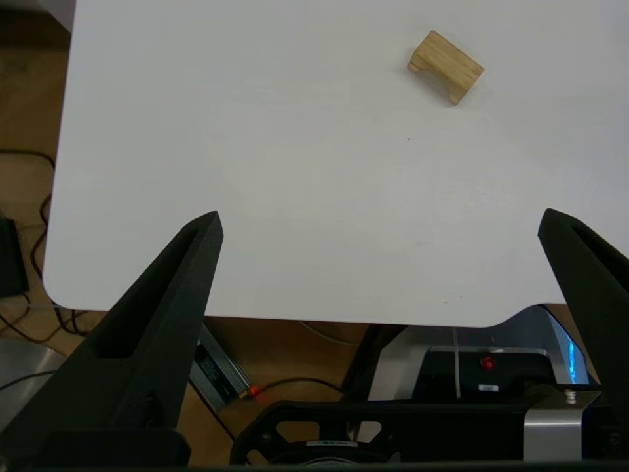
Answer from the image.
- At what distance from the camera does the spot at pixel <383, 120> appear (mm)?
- 391 millimetres
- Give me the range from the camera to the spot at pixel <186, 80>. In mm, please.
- 395 millimetres
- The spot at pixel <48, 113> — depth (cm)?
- 113.1 centimetres
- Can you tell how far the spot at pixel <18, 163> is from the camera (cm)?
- 111.9 centimetres
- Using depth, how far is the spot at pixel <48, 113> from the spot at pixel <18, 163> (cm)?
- 14.5 centimetres
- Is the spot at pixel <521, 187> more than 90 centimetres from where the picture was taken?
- no
